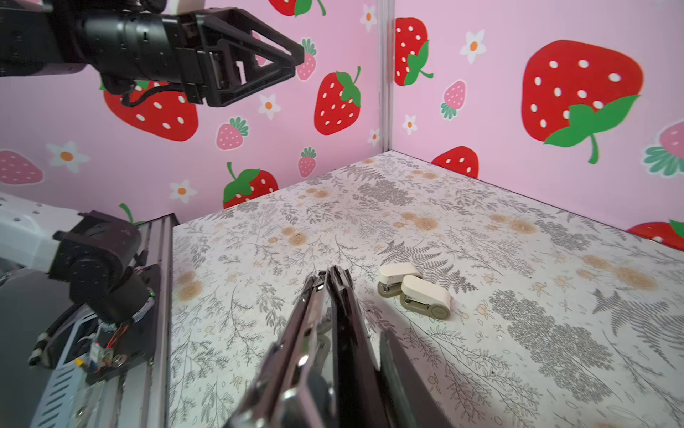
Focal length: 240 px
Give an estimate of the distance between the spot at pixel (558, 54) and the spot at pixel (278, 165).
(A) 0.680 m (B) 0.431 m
(A) 0.680 m
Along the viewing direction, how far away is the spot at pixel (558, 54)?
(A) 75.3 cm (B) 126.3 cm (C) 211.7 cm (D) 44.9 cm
(D) 44.9 cm
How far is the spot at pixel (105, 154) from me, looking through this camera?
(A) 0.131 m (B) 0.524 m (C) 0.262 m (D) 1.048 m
(B) 0.524 m
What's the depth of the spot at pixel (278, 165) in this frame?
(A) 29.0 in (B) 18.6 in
(A) 29.0 in
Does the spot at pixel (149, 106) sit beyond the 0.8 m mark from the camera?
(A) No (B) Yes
(A) No
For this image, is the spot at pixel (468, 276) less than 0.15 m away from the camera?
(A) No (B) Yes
(A) No
